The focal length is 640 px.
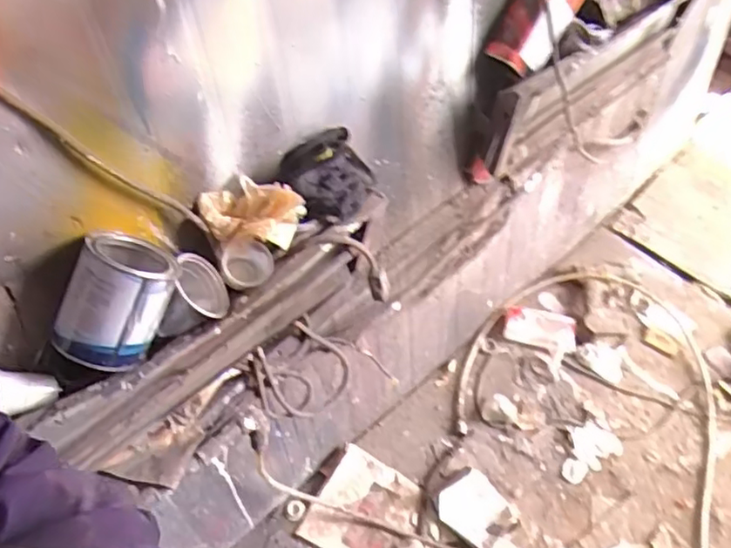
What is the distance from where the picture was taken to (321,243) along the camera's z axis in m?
0.884

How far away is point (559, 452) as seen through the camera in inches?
61.44

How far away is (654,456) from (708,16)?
1.215 m

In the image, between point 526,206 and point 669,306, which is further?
point 669,306

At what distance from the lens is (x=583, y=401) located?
5.392ft

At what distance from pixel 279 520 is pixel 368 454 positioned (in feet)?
0.824

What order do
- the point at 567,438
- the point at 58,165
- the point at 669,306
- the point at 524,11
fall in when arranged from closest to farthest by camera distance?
1. the point at 58,165
2. the point at 524,11
3. the point at 567,438
4. the point at 669,306

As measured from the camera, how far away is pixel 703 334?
174.8 centimetres

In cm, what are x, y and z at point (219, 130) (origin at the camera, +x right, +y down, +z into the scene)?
(-19.2, -18.9, 83.8)

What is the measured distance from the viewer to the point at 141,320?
0.731 meters

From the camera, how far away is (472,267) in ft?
5.160

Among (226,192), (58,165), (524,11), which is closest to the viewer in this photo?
(58,165)

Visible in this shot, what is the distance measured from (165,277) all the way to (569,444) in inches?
46.78

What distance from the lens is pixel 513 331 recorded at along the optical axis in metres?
1.730

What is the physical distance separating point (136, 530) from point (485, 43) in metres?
1.008

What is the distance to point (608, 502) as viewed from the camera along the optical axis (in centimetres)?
148.6

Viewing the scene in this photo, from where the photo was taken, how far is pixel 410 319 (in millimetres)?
1466

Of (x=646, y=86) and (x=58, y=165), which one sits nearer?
(x=58, y=165)

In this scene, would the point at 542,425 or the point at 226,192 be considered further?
the point at 542,425

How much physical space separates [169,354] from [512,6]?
80.6 cm

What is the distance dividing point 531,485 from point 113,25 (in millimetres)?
1314

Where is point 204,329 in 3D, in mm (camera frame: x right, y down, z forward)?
(-207, 72, 822)

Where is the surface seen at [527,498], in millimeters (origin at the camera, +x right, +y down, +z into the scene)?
(378, 525, 1492)
